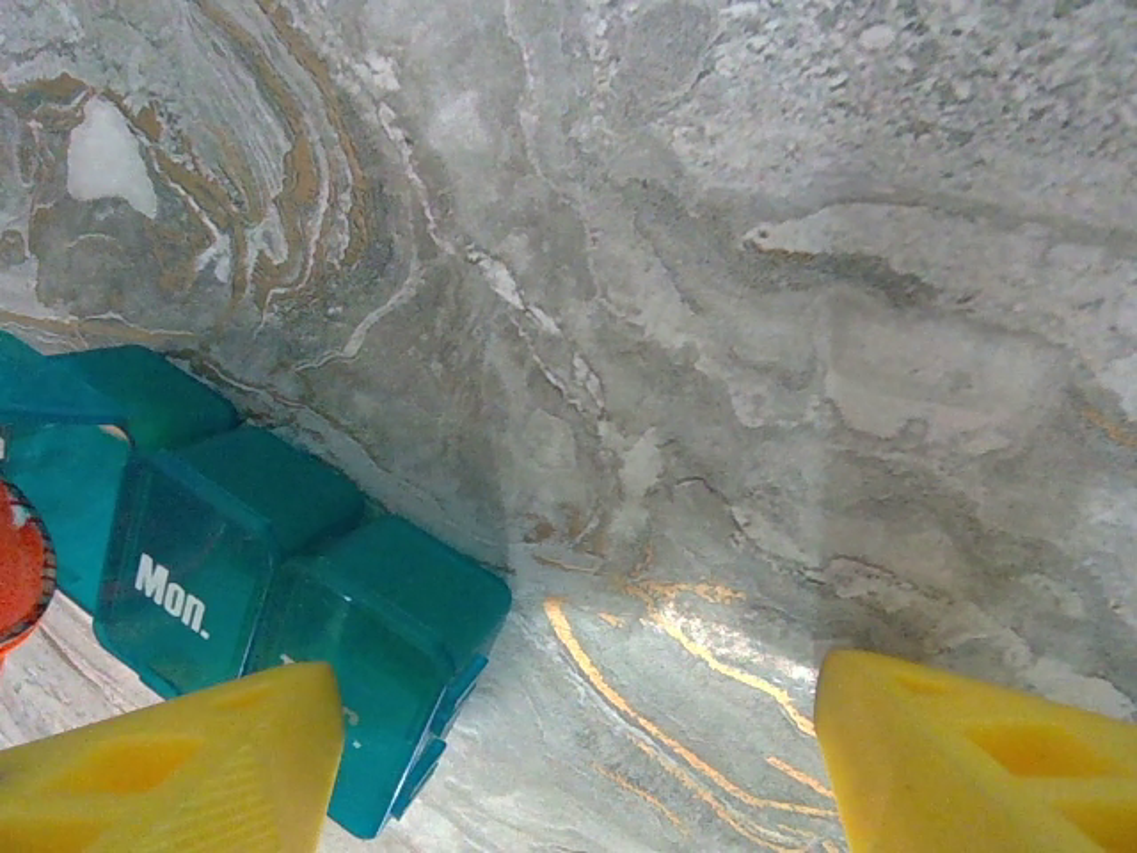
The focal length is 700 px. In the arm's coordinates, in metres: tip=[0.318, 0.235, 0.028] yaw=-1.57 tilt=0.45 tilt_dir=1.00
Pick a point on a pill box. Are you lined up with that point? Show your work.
Pill box: at (267, 569)
Where the gripper would land: (609, 644)
Error right in the image ≈ -0.040 m
Error up in the image ≈ 0.016 m
Image right, in the arm's axes = (cos(yaw), sin(yaw)) = (cos(-1.57), sin(-1.57)) = (0.001, -1.000)
Image up, in the arm's axes = (-sin(yaw), cos(yaw)) = (1.000, 0.001)
Move = error right × image right + error up × image up = -0.040 × (0.001, -1.000) + 0.016 × (1.000, 0.001) = (0.016, 0.040) m
Goal = tip + move = (0.318, 0.235) + (0.016, 0.040) = (0.334, 0.275) m
Length of the move = √(0.016² + 0.040²) = 0.043 m
Lined up (within 0.02 m)? 0.043 ≥ 0.02, so no
